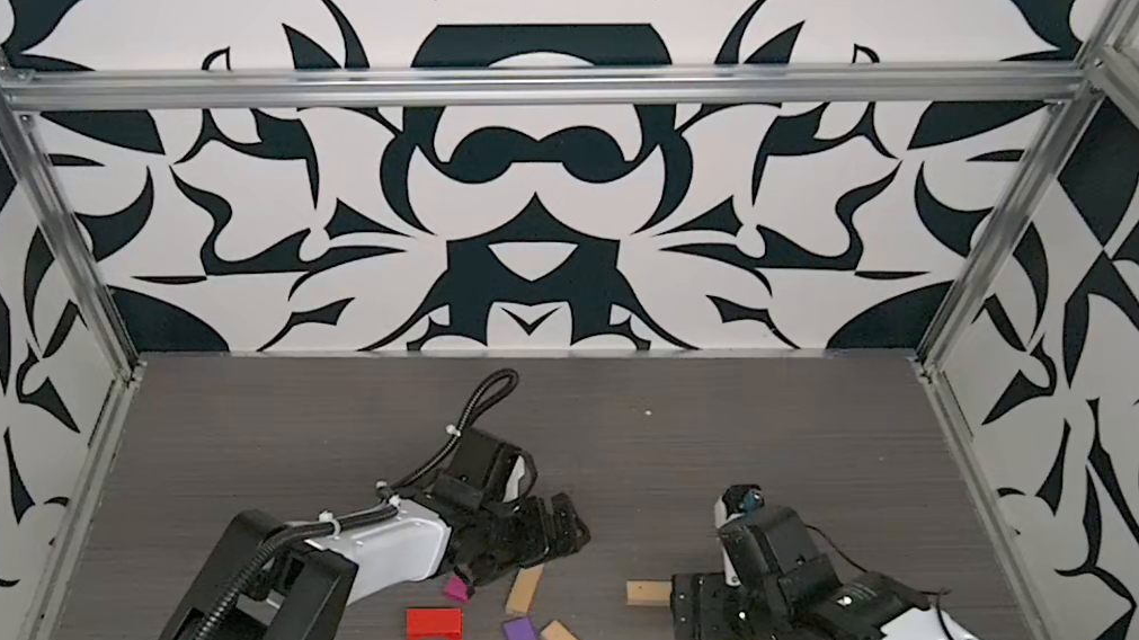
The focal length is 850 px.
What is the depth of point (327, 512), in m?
0.60
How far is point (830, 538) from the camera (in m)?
0.78
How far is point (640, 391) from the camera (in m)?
1.26
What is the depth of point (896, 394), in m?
1.24
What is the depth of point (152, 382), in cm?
123.1
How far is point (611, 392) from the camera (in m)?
1.24
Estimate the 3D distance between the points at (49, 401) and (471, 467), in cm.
62.5
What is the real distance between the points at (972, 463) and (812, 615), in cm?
71.3
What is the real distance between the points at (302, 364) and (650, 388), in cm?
51.2
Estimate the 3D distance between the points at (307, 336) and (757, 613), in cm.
79.7
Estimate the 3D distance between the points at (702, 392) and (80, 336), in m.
0.89
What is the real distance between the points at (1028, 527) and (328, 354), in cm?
97.5
